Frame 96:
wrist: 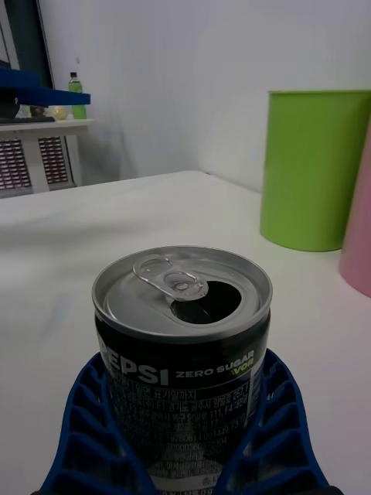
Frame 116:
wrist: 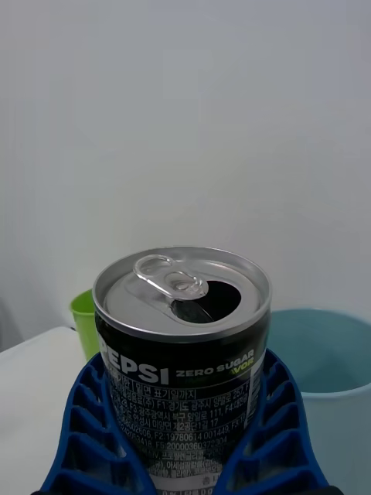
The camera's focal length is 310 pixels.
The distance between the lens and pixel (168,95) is forty-seven centimetres.
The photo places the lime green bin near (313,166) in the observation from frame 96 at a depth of forty-one centimetres.
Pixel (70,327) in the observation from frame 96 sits thirty-two centimetres from the camera.
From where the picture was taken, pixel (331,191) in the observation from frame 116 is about thirty-six centimetres away.
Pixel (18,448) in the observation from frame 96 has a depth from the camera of twenty-one centimetres.
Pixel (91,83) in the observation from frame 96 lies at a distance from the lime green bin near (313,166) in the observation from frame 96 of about one hundred seventy-eight centimetres.
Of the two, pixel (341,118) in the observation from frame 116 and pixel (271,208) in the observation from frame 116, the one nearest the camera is pixel (341,118) in the observation from frame 116.
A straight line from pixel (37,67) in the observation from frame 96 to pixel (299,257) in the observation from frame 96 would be three hundred twenty-eight centimetres long.
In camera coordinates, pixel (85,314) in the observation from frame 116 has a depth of forty-nine centimetres.
